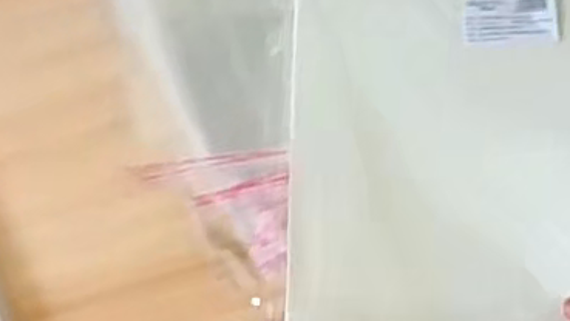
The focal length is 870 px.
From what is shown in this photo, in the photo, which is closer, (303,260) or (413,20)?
(303,260)

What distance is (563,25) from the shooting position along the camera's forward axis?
546 mm

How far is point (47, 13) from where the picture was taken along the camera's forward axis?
58.7cm

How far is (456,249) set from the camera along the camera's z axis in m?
0.516

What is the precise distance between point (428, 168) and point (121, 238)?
7.60 inches

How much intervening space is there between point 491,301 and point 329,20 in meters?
0.200

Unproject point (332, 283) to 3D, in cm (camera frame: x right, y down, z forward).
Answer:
(2.8, 7.0, 49.8)

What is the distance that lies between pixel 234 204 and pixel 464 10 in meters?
0.192

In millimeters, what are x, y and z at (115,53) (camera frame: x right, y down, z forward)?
(-111, -70, 576)

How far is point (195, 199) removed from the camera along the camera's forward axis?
529 millimetres

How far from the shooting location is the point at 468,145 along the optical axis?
53.5cm

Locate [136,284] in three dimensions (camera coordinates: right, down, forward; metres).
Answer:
(-0.089, 0.075, 0.533)

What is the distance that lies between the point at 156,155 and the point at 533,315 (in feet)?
0.812

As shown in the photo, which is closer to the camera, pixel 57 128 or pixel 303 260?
pixel 303 260

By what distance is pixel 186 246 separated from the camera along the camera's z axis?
537mm

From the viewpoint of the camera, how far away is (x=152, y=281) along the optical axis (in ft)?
1.750

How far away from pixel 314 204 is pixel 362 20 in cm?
12.6

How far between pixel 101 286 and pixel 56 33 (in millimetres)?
172

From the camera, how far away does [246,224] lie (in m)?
0.534

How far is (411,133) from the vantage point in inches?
21.25
